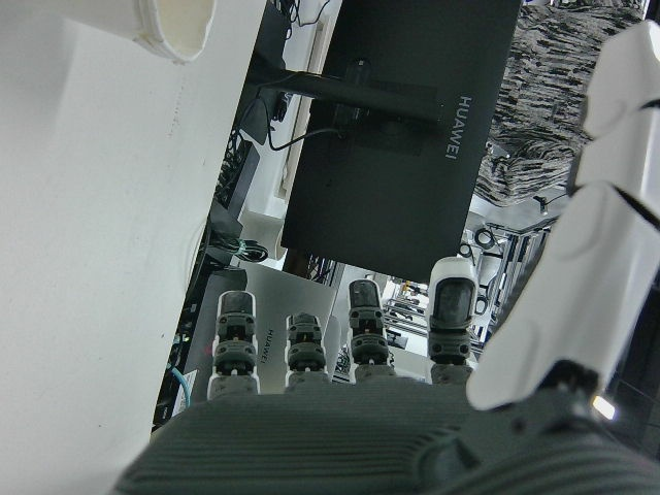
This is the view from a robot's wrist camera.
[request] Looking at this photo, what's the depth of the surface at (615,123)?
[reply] 3.9 inches
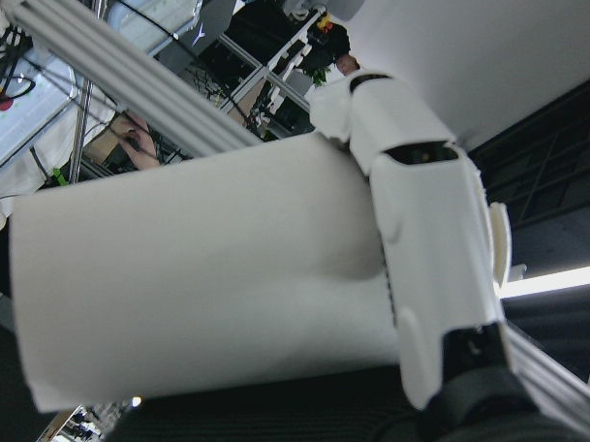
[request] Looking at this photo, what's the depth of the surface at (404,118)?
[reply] 3.9 inches
